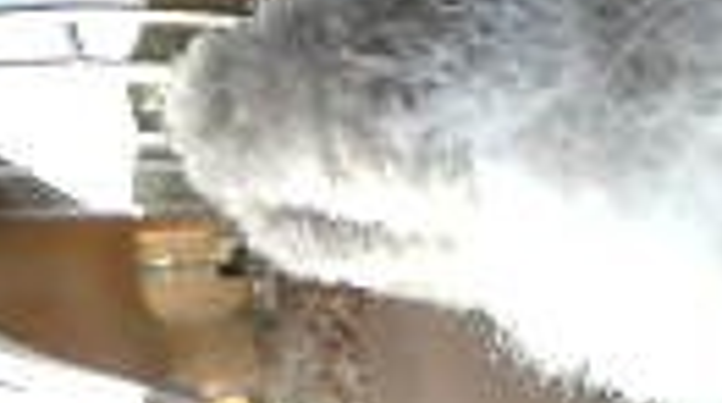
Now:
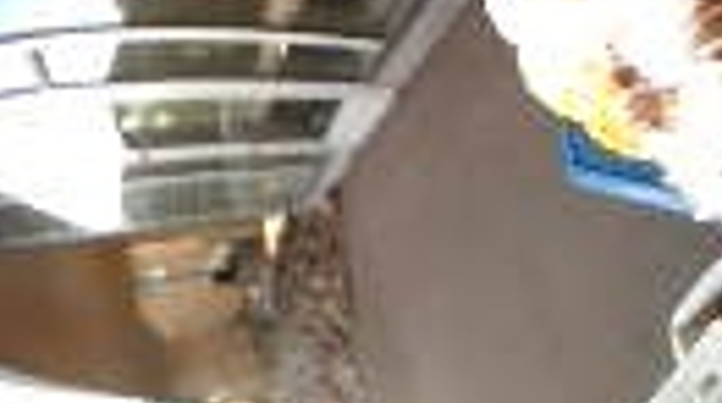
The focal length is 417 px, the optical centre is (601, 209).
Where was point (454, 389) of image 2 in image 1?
[460, 388]
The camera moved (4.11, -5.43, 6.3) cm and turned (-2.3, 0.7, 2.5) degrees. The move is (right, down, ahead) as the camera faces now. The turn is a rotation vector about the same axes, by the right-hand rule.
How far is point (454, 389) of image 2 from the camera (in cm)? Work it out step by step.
Match in image 1: (460, 388)
Lens distortion: too large to triangulate
Estimated depth ~ 238.3 cm
